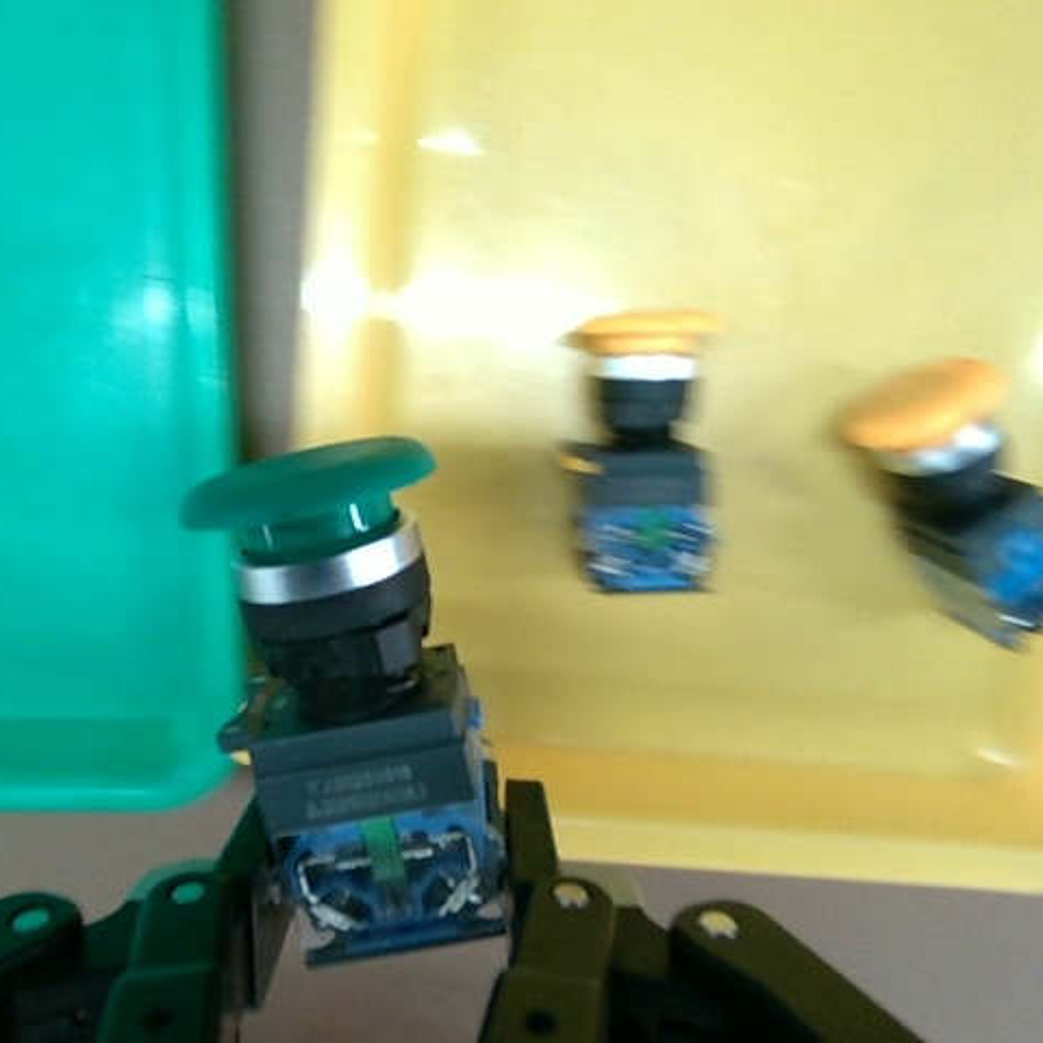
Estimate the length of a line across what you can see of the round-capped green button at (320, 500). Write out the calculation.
Actual span ≈ 3.4 cm
Opposite edges: (191, 527), (410, 483)
Span in the image = √((410 - 191)² + (527 - 483)²) = 223 px
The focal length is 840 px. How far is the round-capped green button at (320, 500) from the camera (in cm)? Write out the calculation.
Distance from the camera = focal length · actual span / span in the image = 840 · 3.4 / 223 = 12.8 cm
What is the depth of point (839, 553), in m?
0.27
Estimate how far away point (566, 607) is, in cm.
26.6
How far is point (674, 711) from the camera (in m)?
0.27
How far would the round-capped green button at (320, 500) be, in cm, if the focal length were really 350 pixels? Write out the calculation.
Distance from the camera = focal length · actual span / span in the image = 350 · 3.4 / 223 = 5.3 cm
